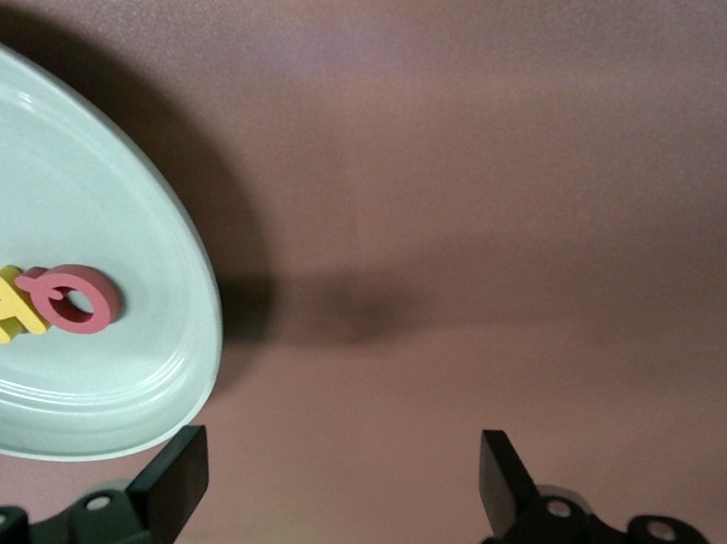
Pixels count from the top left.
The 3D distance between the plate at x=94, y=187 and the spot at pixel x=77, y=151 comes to 14 millimeters.
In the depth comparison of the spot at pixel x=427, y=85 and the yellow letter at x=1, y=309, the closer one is the spot at pixel x=427, y=85.
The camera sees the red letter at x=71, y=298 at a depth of 203 millimeters.
